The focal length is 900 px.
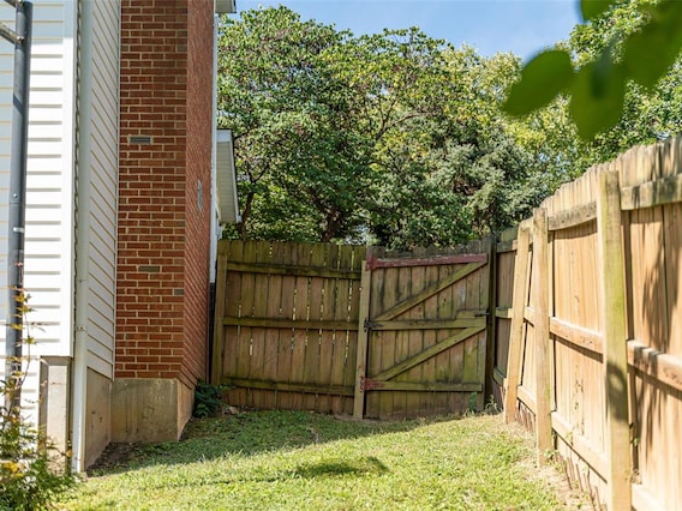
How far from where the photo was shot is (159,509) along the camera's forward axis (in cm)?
585

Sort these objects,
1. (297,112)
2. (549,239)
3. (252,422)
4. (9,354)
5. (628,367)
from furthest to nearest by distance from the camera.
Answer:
(297,112), (252,422), (549,239), (9,354), (628,367)

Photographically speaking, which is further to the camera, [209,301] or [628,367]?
[209,301]

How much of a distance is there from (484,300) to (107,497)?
574 centimetres

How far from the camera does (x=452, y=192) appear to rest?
25.6m

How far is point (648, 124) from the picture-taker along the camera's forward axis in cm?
2101

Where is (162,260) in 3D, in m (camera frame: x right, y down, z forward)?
(-1.81, 0.05, 9.14)

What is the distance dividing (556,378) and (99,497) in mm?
3439

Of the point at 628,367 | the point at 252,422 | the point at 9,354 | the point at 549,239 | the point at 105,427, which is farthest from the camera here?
the point at 252,422

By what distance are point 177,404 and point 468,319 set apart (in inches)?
148

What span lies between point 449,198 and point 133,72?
16.1 meters

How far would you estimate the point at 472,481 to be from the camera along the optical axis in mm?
6257

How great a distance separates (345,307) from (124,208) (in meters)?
3.52

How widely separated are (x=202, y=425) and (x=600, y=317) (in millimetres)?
6118

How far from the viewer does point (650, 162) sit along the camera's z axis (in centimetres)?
409

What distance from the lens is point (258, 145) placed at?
2335 cm

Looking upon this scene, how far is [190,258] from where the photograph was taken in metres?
9.79

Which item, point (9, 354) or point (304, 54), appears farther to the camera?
point (304, 54)

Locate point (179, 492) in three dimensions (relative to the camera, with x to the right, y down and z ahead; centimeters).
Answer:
(-115, 168, 639)

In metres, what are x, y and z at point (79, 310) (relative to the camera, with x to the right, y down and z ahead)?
(-2.19, 0.46, 7.54)

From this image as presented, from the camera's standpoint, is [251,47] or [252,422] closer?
[252,422]

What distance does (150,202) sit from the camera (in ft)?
30.0

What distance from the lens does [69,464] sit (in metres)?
6.09
